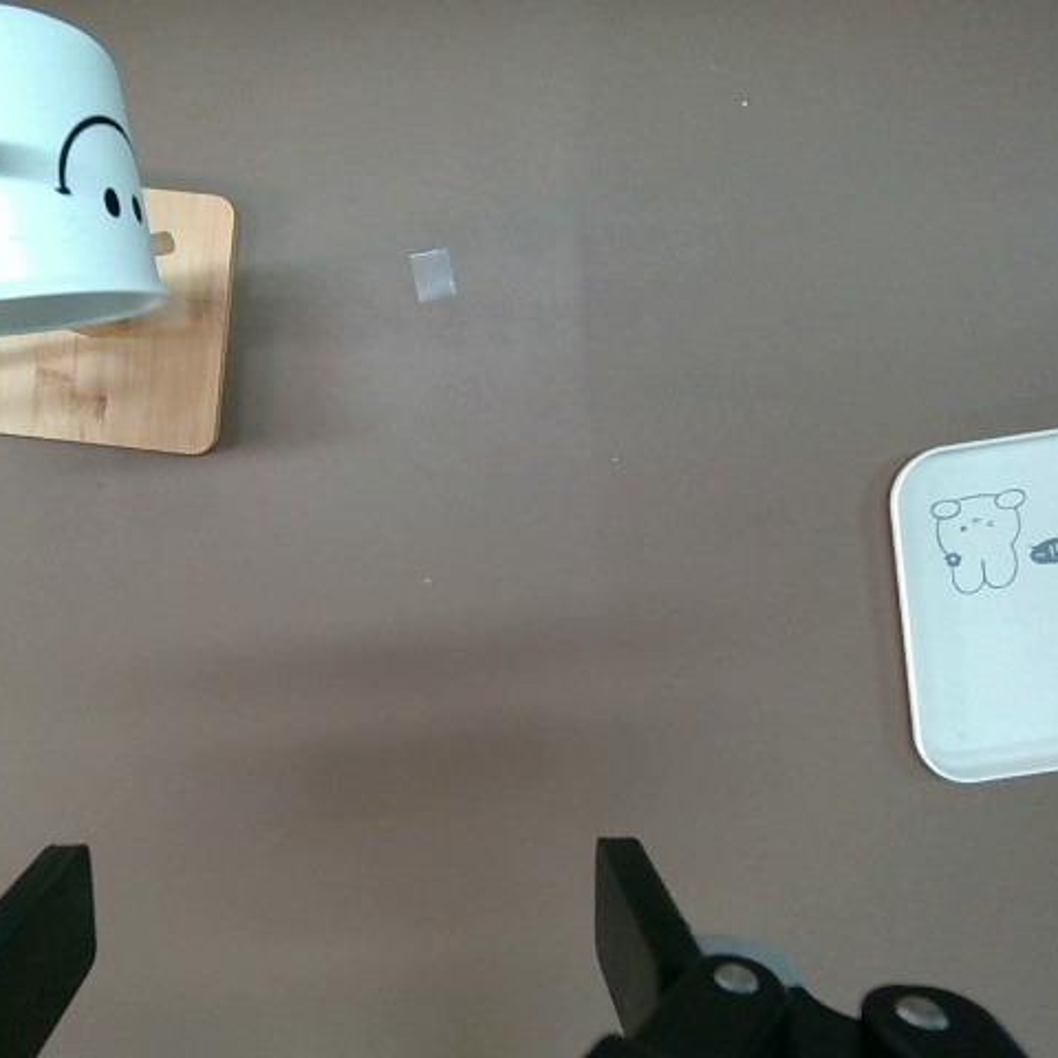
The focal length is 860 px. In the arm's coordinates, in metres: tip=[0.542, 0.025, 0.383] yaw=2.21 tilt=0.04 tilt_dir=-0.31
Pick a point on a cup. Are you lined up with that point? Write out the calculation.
Cup: pixel (3, 188)
Spot straight below the gripper: (410, 566)
Gap right in the picture ≈ -0.111 m
Gap up in the picture ≈ 0.159 m
Picture right, in the arm's axes = (cos(yaw), sin(yaw)) = (cos(2.21), sin(2.21)) = (-0.597, 0.803)
Picture up, in the arm's axes = (-sin(yaw), cos(yaw)) = (-0.803, -0.597)
Move = gap right × picture right + gap up × picture up = -0.111 × (-0.597, 0.803) + 0.159 × (-0.803, -0.597) = (-0.061, -0.184) m
New position = tip + move = (0.542, 0.025) + (-0.061, -0.184) = (0.481, -0.159) m
Length of the move = √((-0.061)² + (-0.184)²) = 0.194 m
Lined up (within 0.02 m)? 0.194 ≥ 0.02, so no
